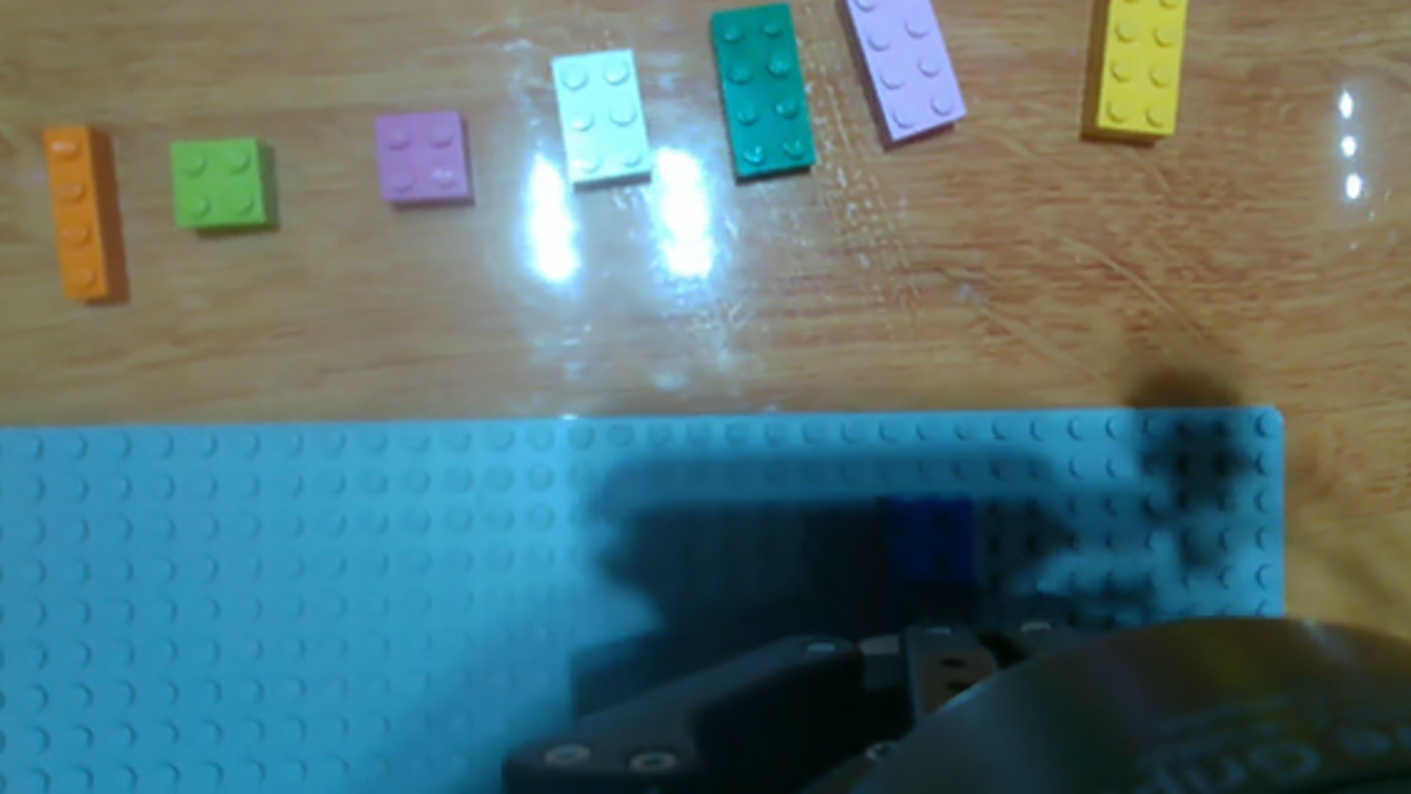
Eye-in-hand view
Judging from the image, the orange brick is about 0.032 m long.
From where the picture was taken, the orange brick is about 0.209 m away.
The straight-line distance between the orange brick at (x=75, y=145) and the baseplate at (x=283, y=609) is 0.095 m.
